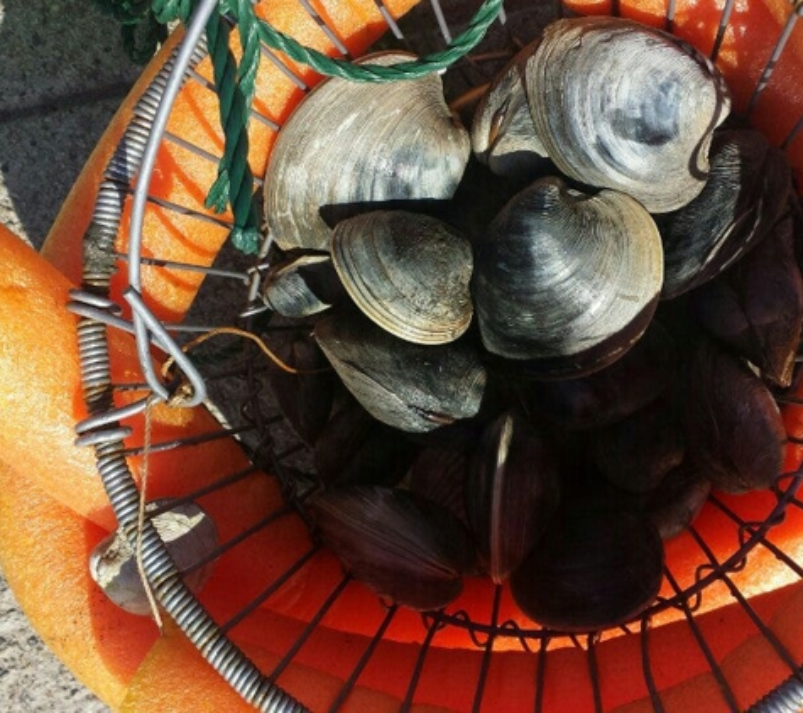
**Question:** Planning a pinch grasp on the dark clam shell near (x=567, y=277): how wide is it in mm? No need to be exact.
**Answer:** 85 mm.

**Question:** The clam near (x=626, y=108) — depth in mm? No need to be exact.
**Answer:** 571 mm.

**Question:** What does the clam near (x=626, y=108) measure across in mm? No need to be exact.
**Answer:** 86 mm.

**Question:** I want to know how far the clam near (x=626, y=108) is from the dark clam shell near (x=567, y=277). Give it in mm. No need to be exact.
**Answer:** 73 mm.

